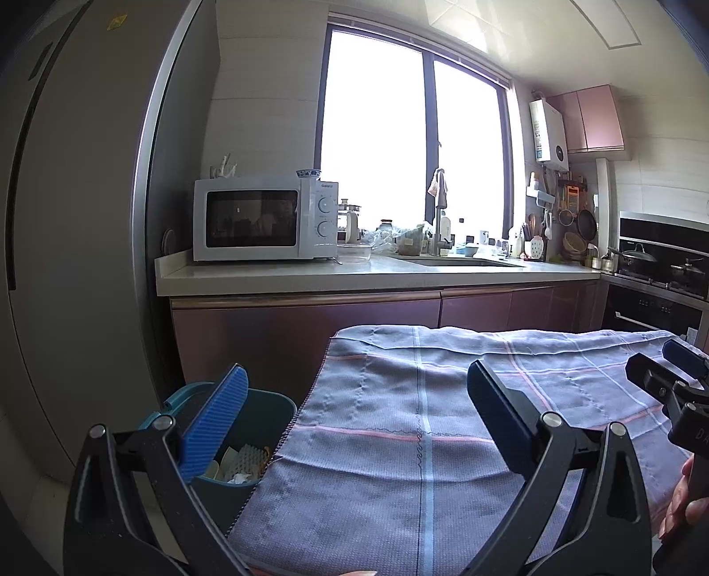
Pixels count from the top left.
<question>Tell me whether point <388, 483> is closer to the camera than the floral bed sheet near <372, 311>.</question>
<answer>The camera can't see the floral bed sheet from here.</answer>
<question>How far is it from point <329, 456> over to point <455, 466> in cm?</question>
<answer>10.9 cm</answer>
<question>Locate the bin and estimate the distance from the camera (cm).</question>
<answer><248, 438>, 37.3 cm</answer>
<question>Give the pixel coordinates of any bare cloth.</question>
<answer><443, 420></answer>
